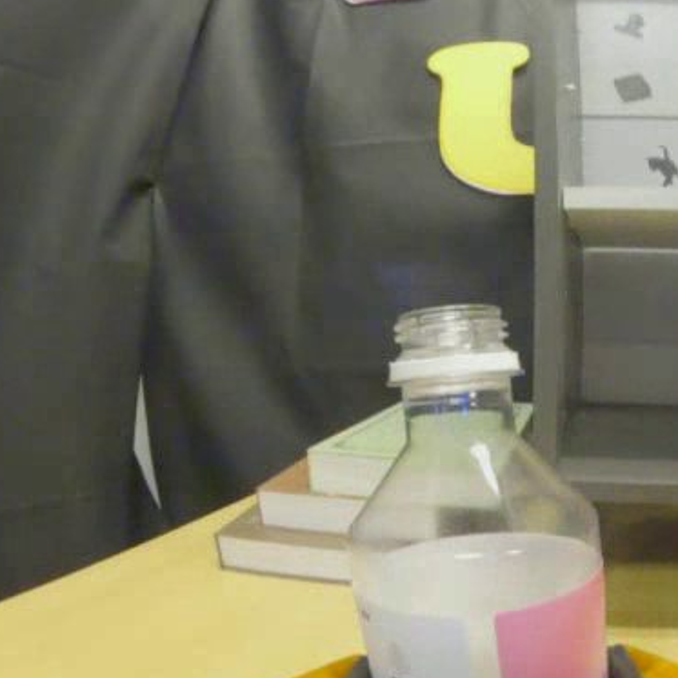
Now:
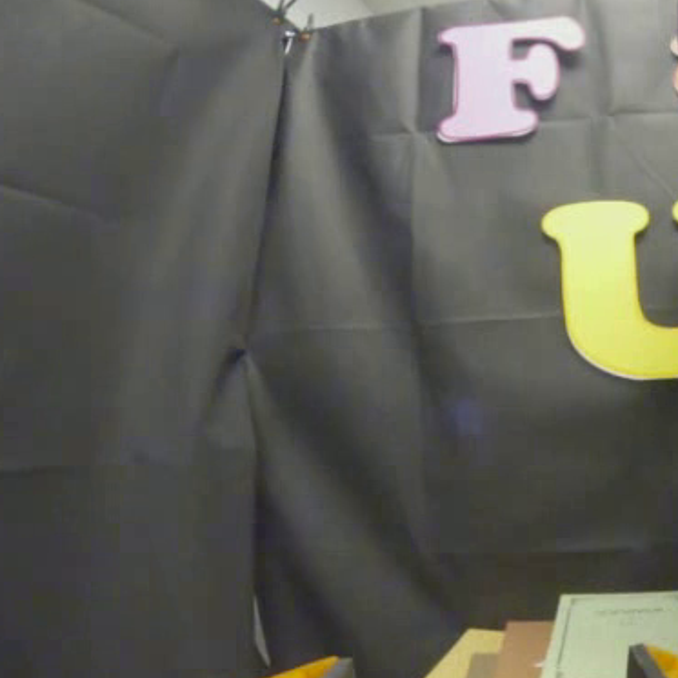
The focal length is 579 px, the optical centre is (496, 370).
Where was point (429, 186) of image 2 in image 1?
[331, 38]
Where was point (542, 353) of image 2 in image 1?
[416, 171]
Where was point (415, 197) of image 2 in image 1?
[317, 48]
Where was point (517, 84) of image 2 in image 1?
out of view
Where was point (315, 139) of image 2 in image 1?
[239, 9]
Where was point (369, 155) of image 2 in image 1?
[283, 18]
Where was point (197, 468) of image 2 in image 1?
[98, 287]
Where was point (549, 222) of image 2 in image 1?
[435, 61]
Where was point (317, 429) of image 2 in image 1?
[210, 254]
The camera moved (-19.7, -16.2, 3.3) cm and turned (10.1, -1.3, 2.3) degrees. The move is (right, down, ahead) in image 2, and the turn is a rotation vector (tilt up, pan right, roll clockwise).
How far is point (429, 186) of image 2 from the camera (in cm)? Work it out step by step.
Match in image 1: (331, 38)
Lens distortion: too large to triangulate
Depth: about 98.9 cm
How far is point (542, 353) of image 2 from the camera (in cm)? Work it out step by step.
Match in image 1: (416, 171)
Lens distortion: too large to triangulate
Depth: about 90.7 cm
